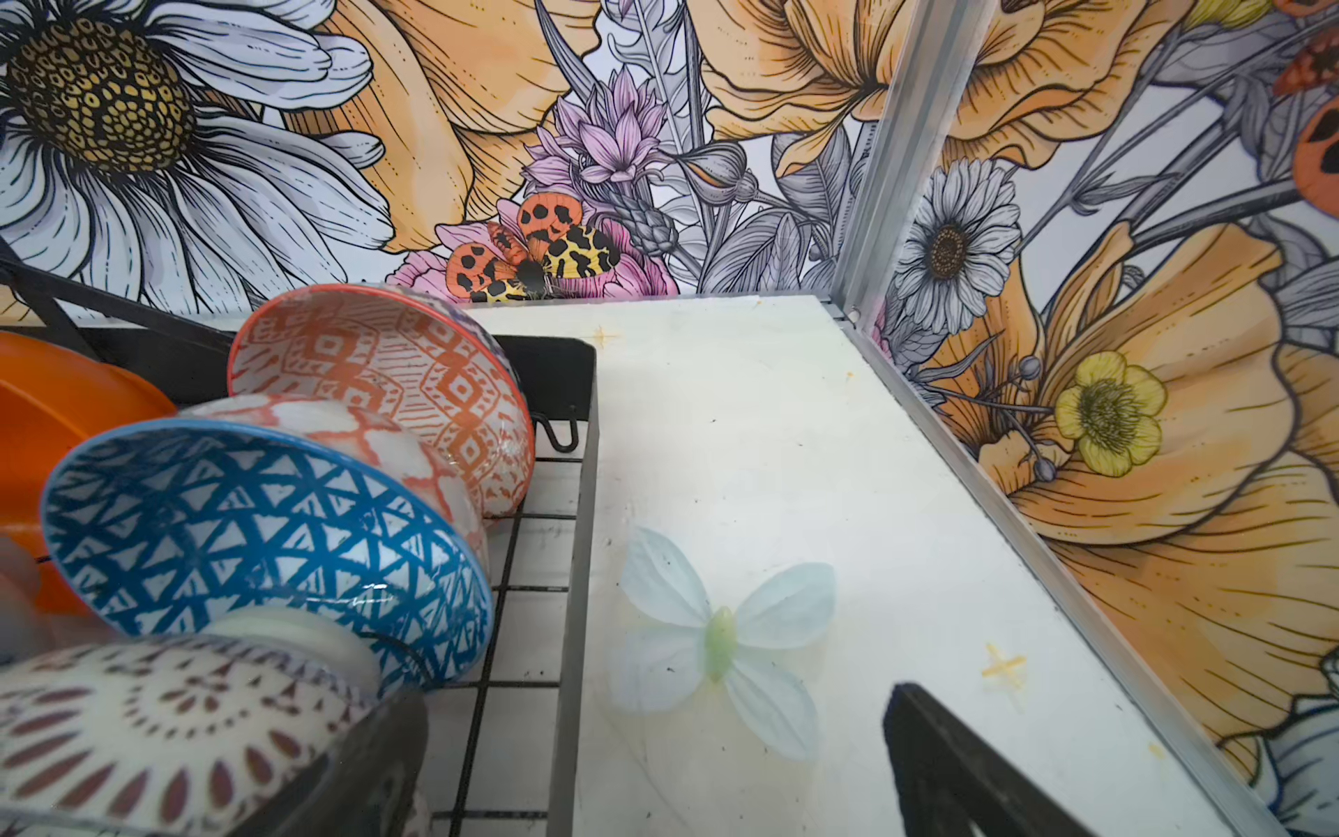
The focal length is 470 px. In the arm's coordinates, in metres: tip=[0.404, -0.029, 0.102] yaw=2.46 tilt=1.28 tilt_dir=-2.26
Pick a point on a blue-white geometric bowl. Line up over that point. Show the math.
Blue-white geometric bowl: at (202, 518)
Spot straight below the gripper: (643, 821)
Gap right in the picture ≈ -0.127 m
Gap up in the picture ≈ 0.052 m
Picture right, in the arm's axes = (cos(yaw), sin(yaw)) = (cos(2.46), sin(2.46)) = (-0.777, 0.630)
Picture up, in the arm's axes = (-sin(yaw), cos(yaw)) = (-0.630, -0.777)
Move = gap right × picture right + gap up × picture up = -0.127 × (-0.777, 0.630) + 0.052 × (-0.630, -0.777) = (0.066, -0.120) m
Target = tip + move = (0.404, -0.029) + (0.066, -0.120) = (0.470, -0.149) m
Distance to move = √(0.066² + (-0.120)²) = 0.137 m
Lined up before the move (within 0.02 m)? 0.137 ≥ 0.02, so no
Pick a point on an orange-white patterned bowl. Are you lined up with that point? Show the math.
Orange-white patterned bowl: at (383, 350)
Spot straight below the gripper: (643, 821)
Gap right in the picture ≈ -0.121 m
Gap up in the picture ≈ 0.153 m
Picture right, in the arm's axes = (cos(yaw), sin(yaw)) = (cos(2.46), sin(2.46)) = (-0.777, 0.630)
Picture up, in the arm's axes = (-sin(yaw), cos(yaw)) = (-0.630, -0.777)
Move = gap right × picture right + gap up × picture up = -0.121 × (-0.777, 0.630) + 0.153 × (-0.630, -0.777) = (-0.002, -0.195) m
Target = tip + move = (0.404, -0.029) + (-0.002, -0.195) = (0.402, -0.224) m
Distance to move = √((-0.002)² + (-0.195)²) = 0.195 m
Lined up (within 0.02 m)? 0.195 ≥ 0.02, so no
